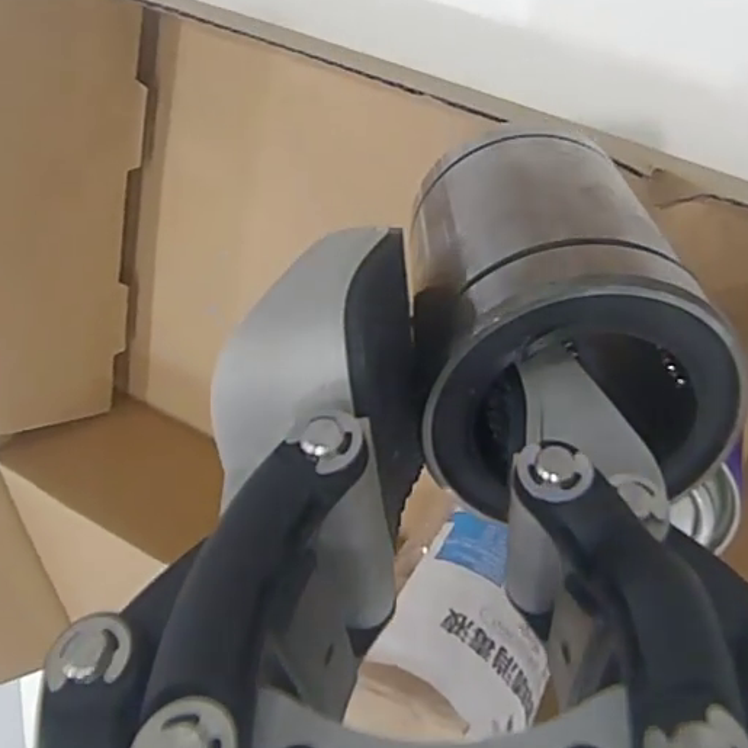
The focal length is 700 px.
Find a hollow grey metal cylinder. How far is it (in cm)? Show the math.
Pixel: (535, 243)
Edges: (417, 329), (712, 306)
Span in pixels = √((712 − 417)² + (329 − 306)²) = 296 px
Actual span ≈ 4.9 cm
Distance = focal length × actual span / span in pixels = 700 × 4.9 / 296 = 11.6 cm
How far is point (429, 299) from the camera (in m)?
0.126
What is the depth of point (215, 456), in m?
0.345
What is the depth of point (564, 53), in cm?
23.4
